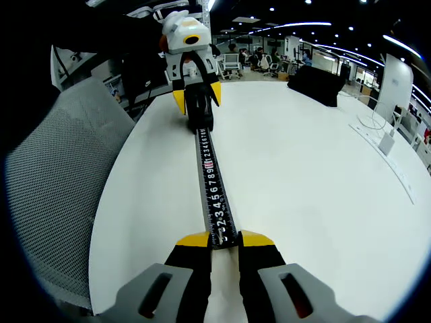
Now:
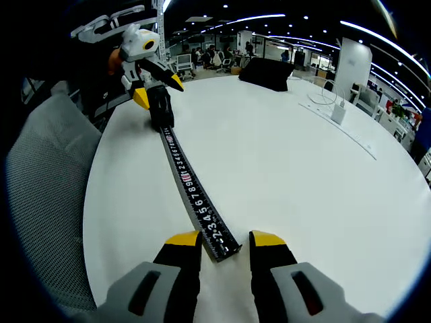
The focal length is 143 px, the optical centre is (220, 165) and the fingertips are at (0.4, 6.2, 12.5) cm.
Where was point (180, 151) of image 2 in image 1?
[212, 155]
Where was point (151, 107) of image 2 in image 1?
[188, 106]
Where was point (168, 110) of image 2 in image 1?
[207, 111]
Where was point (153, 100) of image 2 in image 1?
[193, 99]
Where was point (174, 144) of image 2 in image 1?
[208, 148]
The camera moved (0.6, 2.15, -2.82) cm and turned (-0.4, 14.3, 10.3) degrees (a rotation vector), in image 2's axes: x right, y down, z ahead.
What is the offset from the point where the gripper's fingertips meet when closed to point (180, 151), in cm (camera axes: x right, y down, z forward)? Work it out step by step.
Same point in image 1: (212, 155)
Lens distortion: small
Corrected for the turn = (212, 155) rotated by (0.4, -14.3, -10.3) degrees = (173, 158)
Disparity in x = 173 - 180 = -7 px, too small to triangulate
Depth ≈ 20.7 cm
Right of the camera ≈ -6.1 cm
Down from the camera ≈ -2.0 cm
From the fingertips = (right, down, depth) - fingertips = (-6.1, -2.0, 20.7) - (0.4, 6.2, 12.5) = (-6.5, -8.2, 8.2) cm
Between the fingers? no
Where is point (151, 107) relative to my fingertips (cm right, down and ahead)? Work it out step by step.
Same point in image 1: (188, 106)
Lens distortion: too large to triangulate
Depth ≈ 23.8 cm
Right of the camera ≈ -13.5 cm
Down from the camera ≈ -11.3 cm
From the fingertips = (right, down, depth) - fingertips = (-13.5, -11.3, 23.8) - (0.4, 6.2, 12.5) = (-13.9, -17.5, 11.3) cm
Between the fingers? no
